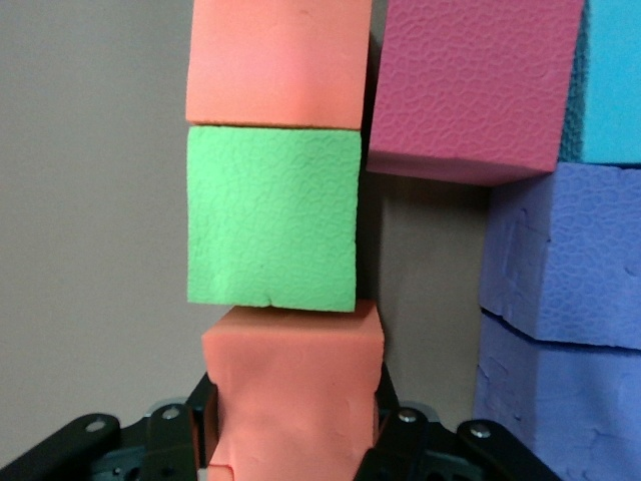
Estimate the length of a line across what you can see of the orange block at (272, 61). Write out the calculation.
Real size ≈ 5.8 cm
Edges: (191, 58), (366, 65)
Size in the image = √((366 − 191)² + (65 − 58)²) = 175 px
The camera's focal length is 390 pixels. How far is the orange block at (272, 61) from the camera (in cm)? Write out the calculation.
Distance from the camera = focal length × real size ÷ size in the image = 390 × 5.8 ÷ 175 = 12.9 cm
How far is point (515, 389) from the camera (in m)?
0.146
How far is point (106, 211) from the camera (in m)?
0.195
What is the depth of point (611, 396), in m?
0.127
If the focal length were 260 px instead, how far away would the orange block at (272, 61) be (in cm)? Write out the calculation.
Distance from the camera = focal length × real size ÷ size in the image = 260 × 5.8 ÷ 175 = 8.6 cm
